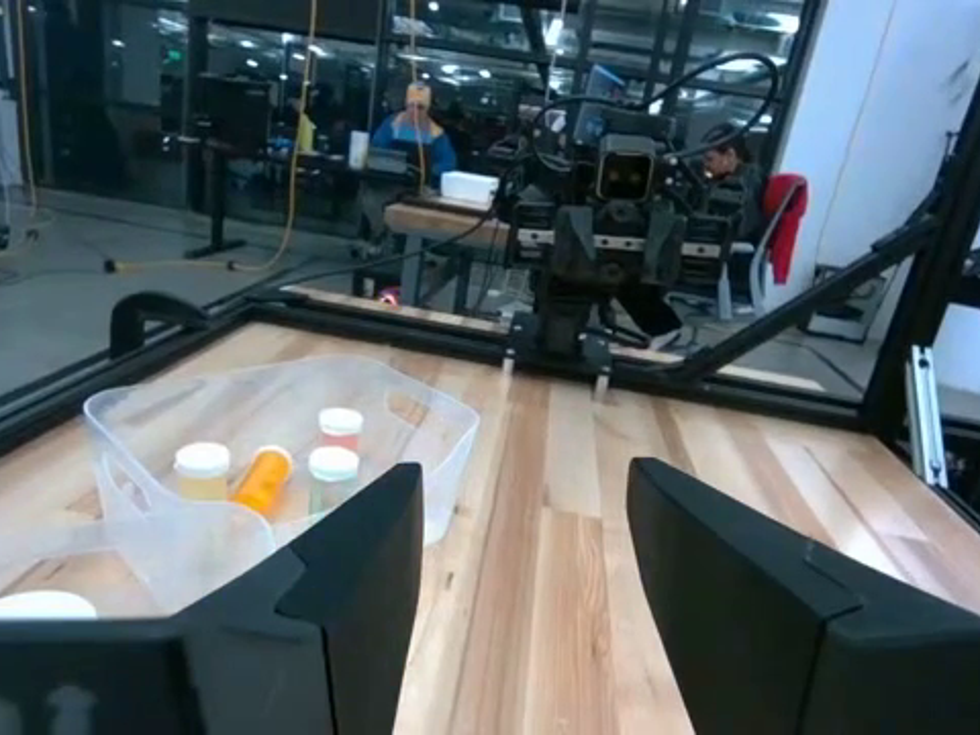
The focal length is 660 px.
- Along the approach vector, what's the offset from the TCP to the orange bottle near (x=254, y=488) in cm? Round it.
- About 26cm along the axis.
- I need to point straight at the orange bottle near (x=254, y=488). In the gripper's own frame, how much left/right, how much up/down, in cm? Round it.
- It's 14cm to the left and 15cm down in the gripper's frame.
